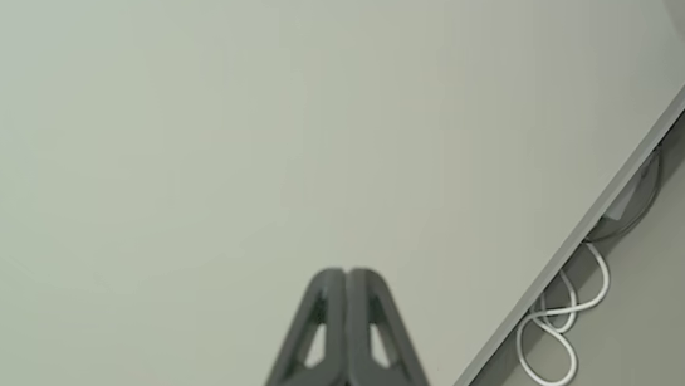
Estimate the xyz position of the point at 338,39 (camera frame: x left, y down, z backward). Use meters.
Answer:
(0.005, -0.167, -0.696)

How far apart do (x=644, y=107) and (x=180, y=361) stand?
69.8 centimetres

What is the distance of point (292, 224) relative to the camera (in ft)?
2.569

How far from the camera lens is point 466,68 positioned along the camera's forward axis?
0.714m

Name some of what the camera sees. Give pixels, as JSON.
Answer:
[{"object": "white cable", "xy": [559, 336]}]

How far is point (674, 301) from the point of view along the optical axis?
2.274 feet

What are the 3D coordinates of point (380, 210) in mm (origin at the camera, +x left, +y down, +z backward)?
(-46, 24, -780)

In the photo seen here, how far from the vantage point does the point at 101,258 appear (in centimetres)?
79.2

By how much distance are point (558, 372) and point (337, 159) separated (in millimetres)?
424

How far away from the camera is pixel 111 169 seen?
2.443 feet

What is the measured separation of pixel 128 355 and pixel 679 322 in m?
0.714

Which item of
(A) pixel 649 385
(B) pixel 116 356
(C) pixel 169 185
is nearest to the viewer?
(A) pixel 649 385

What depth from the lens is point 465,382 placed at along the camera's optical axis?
2.930ft

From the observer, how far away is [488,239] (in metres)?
0.803

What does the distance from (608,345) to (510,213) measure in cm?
20.7

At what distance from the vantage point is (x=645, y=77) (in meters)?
0.724

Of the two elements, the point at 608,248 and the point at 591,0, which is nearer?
the point at 591,0

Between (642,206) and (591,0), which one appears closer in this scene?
(591,0)
